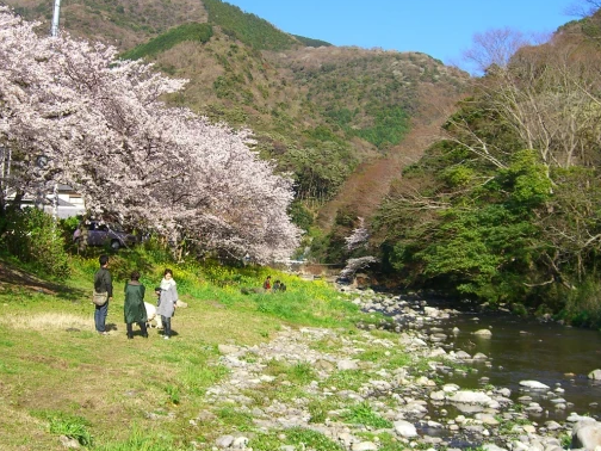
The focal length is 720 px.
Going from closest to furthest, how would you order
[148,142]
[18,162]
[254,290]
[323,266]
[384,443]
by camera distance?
[384,443] → [18,162] → [148,142] → [254,290] → [323,266]

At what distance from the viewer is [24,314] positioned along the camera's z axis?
14.1 m

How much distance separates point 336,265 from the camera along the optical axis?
6803cm

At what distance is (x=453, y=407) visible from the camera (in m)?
12.3

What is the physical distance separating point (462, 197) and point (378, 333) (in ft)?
63.9

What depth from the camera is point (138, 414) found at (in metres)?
8.90

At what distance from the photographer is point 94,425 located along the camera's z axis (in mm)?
8137

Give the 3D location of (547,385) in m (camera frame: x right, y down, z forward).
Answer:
(4.99, 3.24, 14.87)

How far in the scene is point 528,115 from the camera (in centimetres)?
3641

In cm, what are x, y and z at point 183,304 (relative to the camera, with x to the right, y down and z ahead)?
(-322, 217, 1956)

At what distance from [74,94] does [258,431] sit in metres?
11.9

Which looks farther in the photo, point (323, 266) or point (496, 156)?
point (323, 266)

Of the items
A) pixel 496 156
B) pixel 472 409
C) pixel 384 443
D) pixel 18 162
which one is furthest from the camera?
pixel 496 156

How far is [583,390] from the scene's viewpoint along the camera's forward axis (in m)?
14.7

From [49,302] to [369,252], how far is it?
4329cm

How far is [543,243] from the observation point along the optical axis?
3075 centimetres

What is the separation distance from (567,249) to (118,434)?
26044 millimetres

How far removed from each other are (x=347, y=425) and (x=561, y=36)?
43.1m

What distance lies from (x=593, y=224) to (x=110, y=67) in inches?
779

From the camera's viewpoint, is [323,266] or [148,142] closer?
[148,142]

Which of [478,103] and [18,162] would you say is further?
[478,103]

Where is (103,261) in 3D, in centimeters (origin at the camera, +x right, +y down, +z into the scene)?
(-385, 71, 1383)

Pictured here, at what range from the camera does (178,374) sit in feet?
36.7
